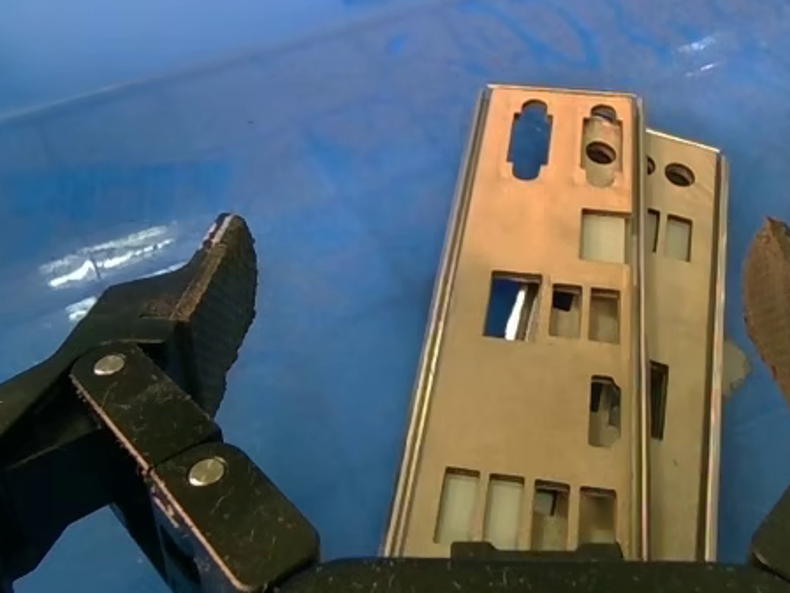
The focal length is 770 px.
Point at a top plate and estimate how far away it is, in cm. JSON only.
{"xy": [541, 351], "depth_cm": 18.5}
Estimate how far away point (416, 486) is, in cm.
16.6
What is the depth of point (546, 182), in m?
0.221
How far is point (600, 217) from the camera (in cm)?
21.4
